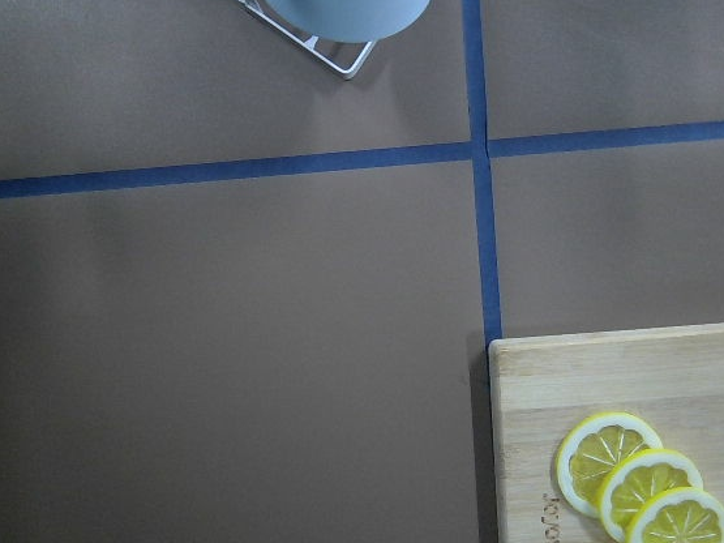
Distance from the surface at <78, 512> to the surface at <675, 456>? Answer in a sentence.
From the surface at <675, 456> to the surface at <78, 512> it is 33.0 cm.
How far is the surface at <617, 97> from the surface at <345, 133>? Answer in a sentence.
The surface at <617, 97> and the surface at <345, 133> sit about 15.0 cm from each other.
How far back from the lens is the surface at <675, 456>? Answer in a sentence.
Along the camera's viewing axis, the surface at <675, 456> is 31.9 cm out.
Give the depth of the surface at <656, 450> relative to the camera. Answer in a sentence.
The depth at the surface at <656, 450> is 32.0 cm.
